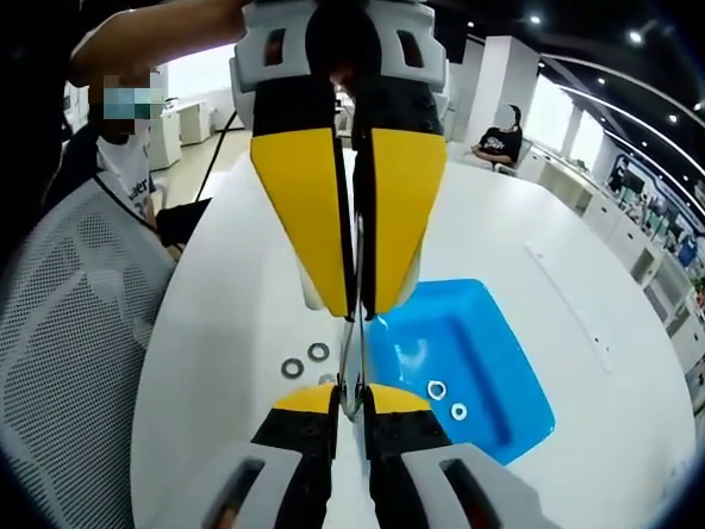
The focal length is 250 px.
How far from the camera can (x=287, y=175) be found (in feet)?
0.181

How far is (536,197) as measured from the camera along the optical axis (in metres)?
0.690

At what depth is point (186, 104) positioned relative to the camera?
2.730m

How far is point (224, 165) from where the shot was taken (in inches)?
94.98

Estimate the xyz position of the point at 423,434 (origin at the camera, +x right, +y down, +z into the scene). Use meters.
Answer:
(0.022, 0.054, 0.064)

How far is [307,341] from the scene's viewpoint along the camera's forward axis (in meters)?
0.219

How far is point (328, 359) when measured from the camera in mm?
208

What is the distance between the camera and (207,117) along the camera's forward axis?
309.3cm

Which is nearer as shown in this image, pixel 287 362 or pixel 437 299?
pixel 287 362

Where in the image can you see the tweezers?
(349, 355)

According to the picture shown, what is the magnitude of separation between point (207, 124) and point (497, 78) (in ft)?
15.291

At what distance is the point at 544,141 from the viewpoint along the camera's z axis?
3135mm

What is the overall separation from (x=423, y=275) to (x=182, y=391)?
0.954 feet

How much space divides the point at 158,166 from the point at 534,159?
461.5 cm

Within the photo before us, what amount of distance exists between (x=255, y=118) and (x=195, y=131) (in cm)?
422.9

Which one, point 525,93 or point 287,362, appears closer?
point 287,362

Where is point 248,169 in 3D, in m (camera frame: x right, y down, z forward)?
(-0.237, -0.217, 0.511)

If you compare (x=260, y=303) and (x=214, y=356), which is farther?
(x=260, y=303)
